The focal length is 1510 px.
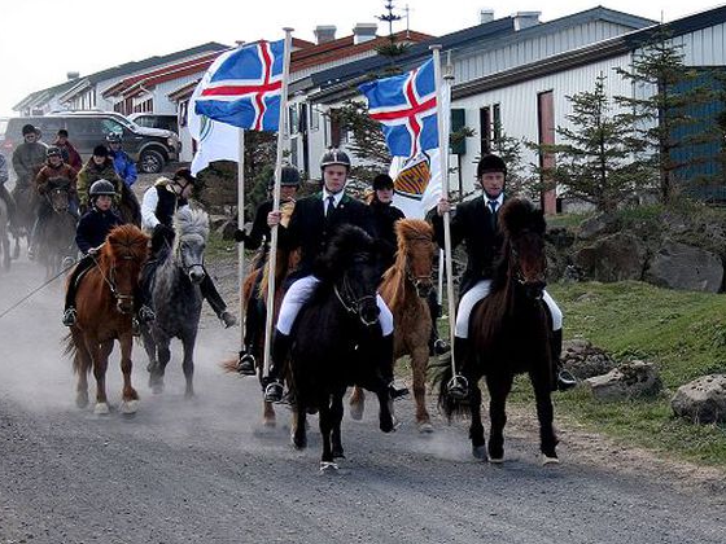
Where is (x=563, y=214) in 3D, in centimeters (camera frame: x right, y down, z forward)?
(429, -124, 3236)

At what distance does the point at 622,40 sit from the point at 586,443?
793 inches

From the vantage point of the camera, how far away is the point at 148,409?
1594 centimetres

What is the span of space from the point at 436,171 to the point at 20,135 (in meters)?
36.5

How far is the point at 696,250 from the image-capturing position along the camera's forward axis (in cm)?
2650

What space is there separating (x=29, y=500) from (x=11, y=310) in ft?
48.5

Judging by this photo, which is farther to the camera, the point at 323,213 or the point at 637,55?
the point at 637,55

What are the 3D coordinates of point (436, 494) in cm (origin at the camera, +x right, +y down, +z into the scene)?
(54, 163, 1108)

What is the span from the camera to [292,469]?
12.2 meters

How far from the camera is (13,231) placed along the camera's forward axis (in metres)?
30.9

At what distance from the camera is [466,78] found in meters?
46.3

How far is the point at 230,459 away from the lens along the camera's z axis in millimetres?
12654

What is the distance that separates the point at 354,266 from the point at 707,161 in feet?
59.9

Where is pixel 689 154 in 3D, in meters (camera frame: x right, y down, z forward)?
(6.79, -2.44, 31.51)

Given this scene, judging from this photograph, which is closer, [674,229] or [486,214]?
[486,214]

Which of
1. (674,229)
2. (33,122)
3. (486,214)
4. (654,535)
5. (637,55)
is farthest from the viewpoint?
(33,122)

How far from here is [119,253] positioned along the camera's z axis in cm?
1559

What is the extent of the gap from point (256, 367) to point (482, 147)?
78.6 feet

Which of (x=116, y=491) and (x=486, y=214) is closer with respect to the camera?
(x=116, y=491)

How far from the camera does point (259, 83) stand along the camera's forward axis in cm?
1615

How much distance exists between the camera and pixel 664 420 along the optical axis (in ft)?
46.6

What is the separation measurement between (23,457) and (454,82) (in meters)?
34.4

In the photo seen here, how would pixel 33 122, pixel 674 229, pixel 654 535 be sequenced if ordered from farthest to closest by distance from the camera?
pixel 33 122
pixel 674 229
pixel 654 535
